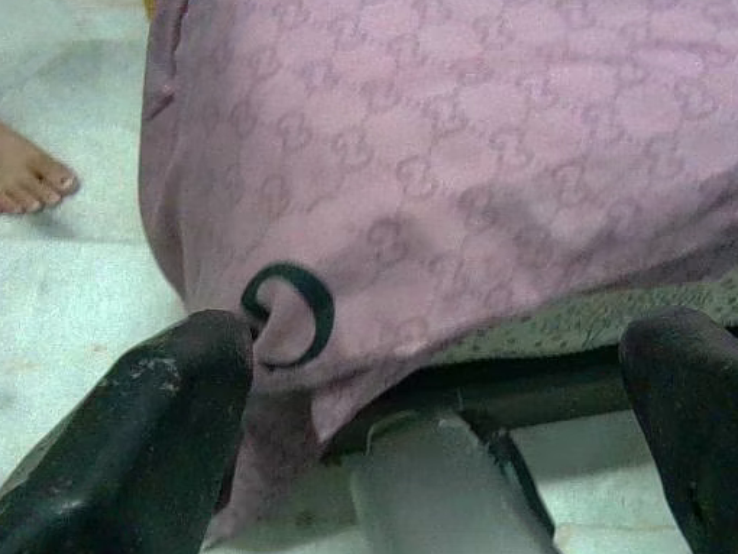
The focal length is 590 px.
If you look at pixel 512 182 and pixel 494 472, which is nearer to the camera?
pixel 512 182

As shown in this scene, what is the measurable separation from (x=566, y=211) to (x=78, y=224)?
0.67 metres

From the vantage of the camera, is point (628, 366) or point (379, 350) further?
point (379, 350)

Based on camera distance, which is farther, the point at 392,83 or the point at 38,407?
the point at 38,407

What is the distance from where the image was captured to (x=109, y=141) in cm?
77.3

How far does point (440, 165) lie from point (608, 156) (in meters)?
0.06

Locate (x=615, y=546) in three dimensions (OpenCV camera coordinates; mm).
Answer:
(242, 264, 551)

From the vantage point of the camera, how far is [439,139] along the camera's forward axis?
201mm

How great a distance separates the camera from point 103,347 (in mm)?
650

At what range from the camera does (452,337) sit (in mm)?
210

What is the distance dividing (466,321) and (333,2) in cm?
12.9

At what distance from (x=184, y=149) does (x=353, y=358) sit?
0.13 meters

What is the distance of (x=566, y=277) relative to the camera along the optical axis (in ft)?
0.67

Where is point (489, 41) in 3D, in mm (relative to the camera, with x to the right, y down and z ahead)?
(43, -84, 212)

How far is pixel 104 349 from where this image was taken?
0.65m

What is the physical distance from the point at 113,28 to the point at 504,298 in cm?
84.2

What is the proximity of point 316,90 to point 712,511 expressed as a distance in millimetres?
183

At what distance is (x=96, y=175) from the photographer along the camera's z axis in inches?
29.52

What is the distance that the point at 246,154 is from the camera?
0.22 m

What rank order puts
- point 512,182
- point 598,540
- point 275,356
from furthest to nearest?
point 598,540
point 275,356
point 512,182

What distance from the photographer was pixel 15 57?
83.2 cm

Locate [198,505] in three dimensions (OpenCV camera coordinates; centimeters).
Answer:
(-2.2, 3.0, 7.7)

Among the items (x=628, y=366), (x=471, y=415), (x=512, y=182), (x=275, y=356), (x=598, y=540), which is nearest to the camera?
(x=628, y=366)
